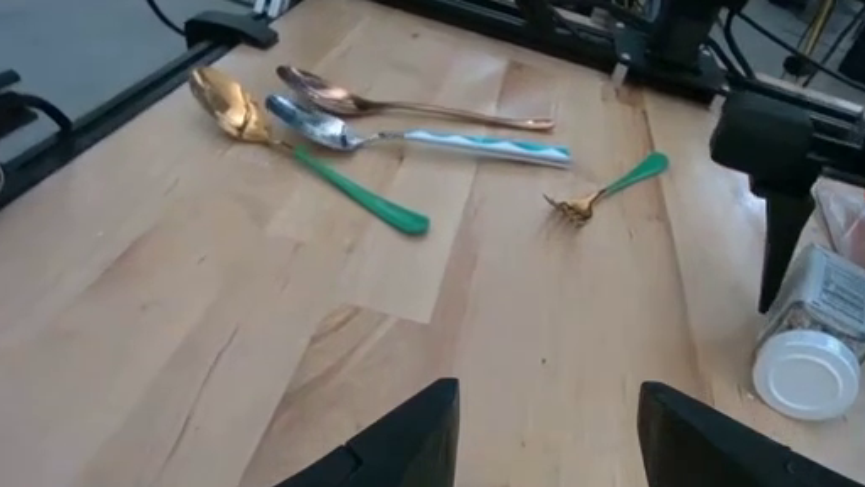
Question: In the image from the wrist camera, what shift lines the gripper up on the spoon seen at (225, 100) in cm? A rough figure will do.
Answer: 16 to the left, 6 up

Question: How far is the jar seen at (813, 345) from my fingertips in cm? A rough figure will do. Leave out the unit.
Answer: 18

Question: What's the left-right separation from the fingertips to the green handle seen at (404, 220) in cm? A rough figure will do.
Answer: 6 to the left

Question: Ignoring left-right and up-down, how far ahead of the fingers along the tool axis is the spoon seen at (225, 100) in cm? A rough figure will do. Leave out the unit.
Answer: 22

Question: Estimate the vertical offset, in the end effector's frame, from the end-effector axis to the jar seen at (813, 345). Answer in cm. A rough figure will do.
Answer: 4 down

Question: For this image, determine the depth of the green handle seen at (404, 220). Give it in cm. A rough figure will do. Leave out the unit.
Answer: 28

